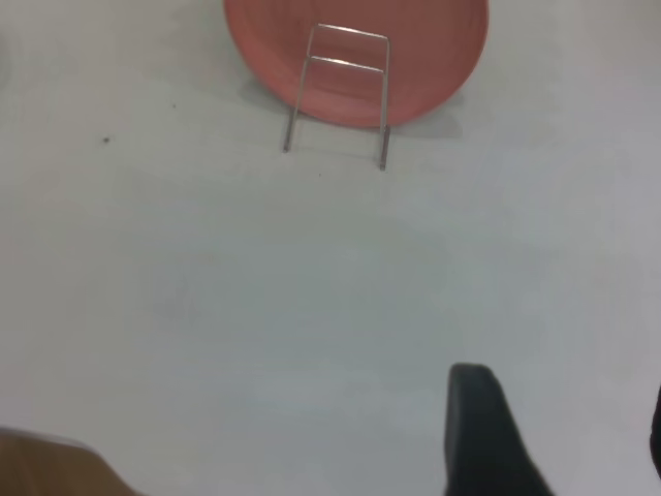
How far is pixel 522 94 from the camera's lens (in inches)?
23.01

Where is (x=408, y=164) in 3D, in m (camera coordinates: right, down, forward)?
(0.071, -0.075, 0.535)

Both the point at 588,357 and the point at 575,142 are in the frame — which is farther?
the point at 575,142

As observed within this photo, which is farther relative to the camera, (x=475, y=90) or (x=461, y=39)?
(x=475, y=90)

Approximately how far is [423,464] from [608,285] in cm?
20.7

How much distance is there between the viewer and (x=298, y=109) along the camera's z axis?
540mm

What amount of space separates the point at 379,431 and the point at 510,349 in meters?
0.12

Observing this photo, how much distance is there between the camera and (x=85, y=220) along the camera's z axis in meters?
0.48

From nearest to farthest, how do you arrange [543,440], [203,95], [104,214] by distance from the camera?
1. [543,440]
2. [104,214]
3. [203,95]

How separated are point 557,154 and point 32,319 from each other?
0.44 m

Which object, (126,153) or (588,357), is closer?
(588,357)

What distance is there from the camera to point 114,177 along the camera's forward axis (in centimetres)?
50.6

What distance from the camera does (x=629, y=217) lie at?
525 mm

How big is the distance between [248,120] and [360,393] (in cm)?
25.6

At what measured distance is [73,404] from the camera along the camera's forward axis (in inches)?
16.39

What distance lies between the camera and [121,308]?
1.482ft

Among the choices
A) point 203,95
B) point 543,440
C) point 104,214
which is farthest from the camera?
point 203,95

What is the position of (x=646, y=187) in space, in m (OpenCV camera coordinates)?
(0.274, -0.056, 0.541)

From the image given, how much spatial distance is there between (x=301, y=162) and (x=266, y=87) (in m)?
0.07

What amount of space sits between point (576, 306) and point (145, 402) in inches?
12.67

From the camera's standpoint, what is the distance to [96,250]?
0.47 m

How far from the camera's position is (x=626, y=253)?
1.663 ft

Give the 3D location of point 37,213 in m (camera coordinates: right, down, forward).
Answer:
(-0.219, -0.031, 0.484)
